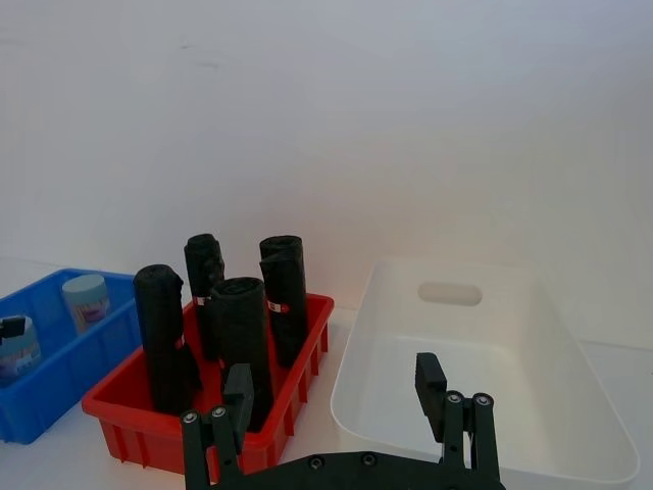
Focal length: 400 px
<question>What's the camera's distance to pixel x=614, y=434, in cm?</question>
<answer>I'd estimate 26.7 cm.</answer>
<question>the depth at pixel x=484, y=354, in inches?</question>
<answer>It's 19.7 in away.</answer>
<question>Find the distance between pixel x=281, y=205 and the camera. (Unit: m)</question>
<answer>It's about 0.590 m away.</answer>
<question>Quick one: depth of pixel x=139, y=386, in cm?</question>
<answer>The depth is 40.6 cm.</answer>
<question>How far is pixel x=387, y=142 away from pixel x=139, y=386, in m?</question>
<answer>About 0.400 m.</answer>
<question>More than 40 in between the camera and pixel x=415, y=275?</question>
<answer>No.</answer>
